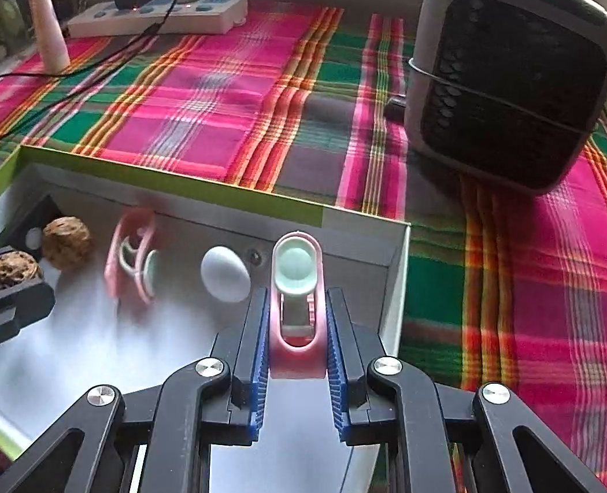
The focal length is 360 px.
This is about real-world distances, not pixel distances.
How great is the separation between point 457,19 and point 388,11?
1.108ft

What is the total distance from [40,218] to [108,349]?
8.7 cm

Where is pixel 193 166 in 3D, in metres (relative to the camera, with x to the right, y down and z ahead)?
(-0.068, -0.049, 0.210)

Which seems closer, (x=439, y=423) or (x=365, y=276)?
(x=439, y=423)

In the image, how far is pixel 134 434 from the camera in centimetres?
6.7

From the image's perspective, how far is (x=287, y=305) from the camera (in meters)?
0.111

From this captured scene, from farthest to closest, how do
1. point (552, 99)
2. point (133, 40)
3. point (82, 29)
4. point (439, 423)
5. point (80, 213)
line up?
1. point (82, 29)
2. point (133, 40)
3. point (80, 213)
4. point (552, 99)
5. point (439, 423)

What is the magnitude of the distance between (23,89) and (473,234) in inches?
17.84

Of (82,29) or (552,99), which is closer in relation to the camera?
(552,99)

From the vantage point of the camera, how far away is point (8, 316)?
3.93 inches

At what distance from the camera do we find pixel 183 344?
0.149 m

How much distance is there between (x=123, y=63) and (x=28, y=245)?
0.234m

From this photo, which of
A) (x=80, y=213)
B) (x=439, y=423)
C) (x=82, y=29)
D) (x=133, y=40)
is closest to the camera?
(x=439, y=423)

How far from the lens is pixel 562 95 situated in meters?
0.136

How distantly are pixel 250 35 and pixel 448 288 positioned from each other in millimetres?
316

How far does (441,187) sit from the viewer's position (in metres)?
0.205

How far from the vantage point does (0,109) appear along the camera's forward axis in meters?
0.260

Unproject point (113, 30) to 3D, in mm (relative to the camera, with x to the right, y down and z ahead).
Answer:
(-240, -266, 341)

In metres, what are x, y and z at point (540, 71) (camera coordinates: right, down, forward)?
(0.121, -0.084, 0.134)

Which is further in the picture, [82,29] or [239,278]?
[82,29]

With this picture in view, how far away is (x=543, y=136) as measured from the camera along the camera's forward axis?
0.158 meters

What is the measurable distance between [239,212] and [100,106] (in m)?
0.192

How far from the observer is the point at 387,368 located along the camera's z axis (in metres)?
0.083
